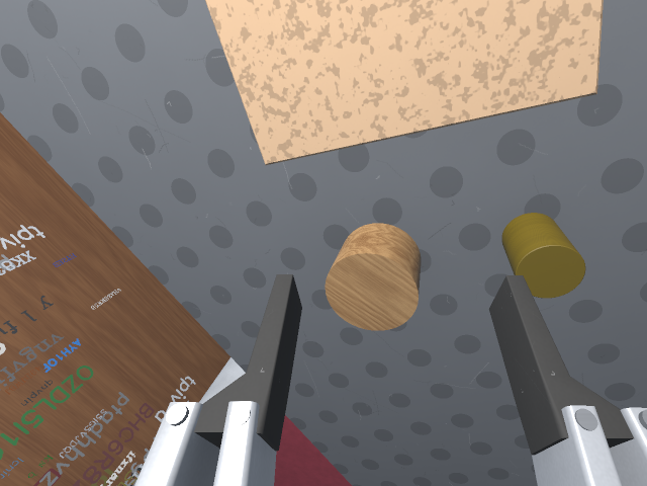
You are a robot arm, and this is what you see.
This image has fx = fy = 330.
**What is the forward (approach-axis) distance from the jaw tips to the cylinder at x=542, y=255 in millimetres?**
22 mm forward.

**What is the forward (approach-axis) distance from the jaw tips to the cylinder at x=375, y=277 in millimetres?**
27 mm forward.

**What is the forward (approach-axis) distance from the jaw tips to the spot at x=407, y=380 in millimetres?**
19 mm forward.

